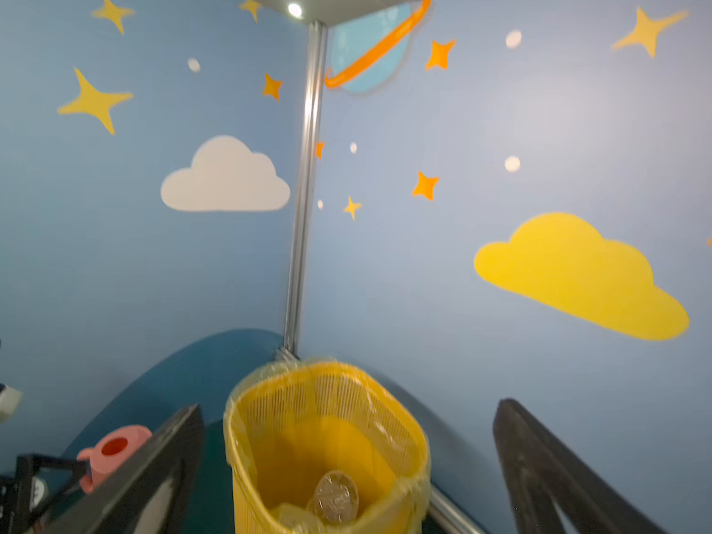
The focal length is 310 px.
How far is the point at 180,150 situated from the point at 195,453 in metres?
0.634

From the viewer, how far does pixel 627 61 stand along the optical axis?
1.195 ft

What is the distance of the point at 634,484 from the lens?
44.8 centimetres

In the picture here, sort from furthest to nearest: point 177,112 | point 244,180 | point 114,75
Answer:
point 244,180 → point 177,112 → point 114,75

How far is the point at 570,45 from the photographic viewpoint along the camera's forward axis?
39.5cm

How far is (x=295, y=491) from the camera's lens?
1.913 feet

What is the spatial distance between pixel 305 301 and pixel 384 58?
58.4cm

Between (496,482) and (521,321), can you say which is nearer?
(521,321)

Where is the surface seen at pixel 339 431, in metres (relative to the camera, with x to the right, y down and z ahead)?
(-0.031, 0.276, 0.587)

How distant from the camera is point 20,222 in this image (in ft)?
1.507

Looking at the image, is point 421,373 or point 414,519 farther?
point 421,373

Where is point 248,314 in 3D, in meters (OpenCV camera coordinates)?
(-0.284, 0.114, 0.811)

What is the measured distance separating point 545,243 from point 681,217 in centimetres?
13.3

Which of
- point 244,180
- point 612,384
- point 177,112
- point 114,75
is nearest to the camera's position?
point 612,384

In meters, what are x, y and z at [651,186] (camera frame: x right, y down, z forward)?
(0.341, -0.088, 0.374)

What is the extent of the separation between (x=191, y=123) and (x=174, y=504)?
0.655 metres

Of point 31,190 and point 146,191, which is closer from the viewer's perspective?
point 31,190

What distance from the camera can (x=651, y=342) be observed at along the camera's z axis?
40.6cm

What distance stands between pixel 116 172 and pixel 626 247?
0.781 meters

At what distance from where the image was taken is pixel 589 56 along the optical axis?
0.385 metres

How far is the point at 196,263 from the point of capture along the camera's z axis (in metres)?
0.676

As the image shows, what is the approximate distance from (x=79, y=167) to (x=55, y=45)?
0.550 ft

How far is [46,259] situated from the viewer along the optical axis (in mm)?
497
